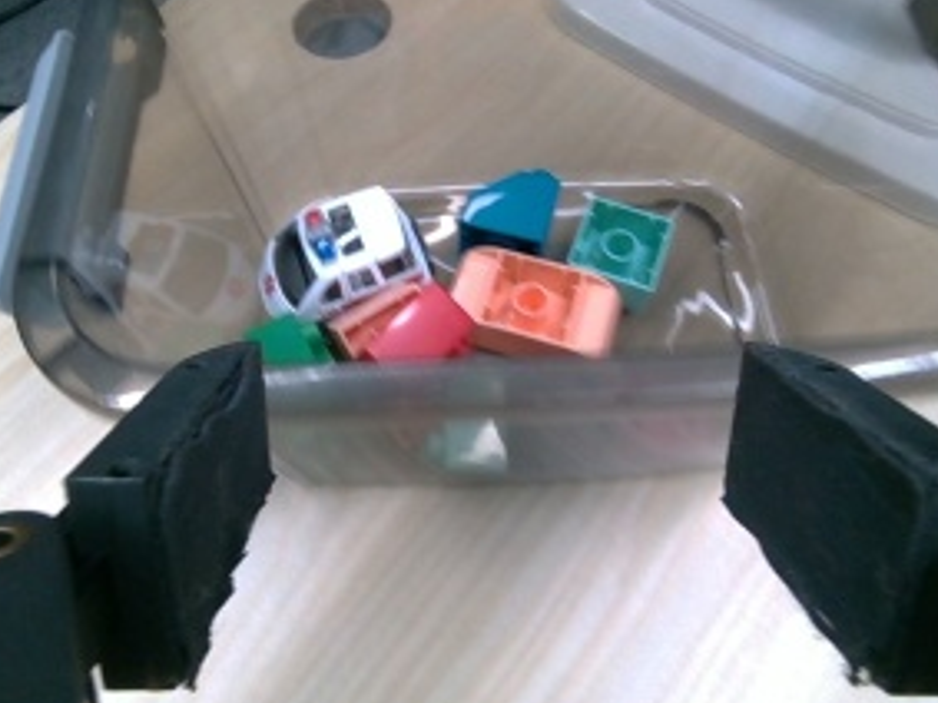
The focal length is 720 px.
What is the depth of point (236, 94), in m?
0.316
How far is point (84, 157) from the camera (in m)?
0.170
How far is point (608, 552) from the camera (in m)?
0.247
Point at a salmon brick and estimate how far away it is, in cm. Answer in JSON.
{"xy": [535, 303], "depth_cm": 26.2}
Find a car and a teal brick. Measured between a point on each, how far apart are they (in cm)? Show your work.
Car: pixel (346, 253), depth ≈ 25.2 cm
Teal brick: pixel (624, 243), depth ≈ 27.0 cm
Offset in the image plane ≈ 10.2 cm
Depth offset = 27.0 − 25.2 = 1.8 cm
Distance = √(offset in the image plane² + depth offset²) = √(10.2² + 1.8²) = 10.4 cm
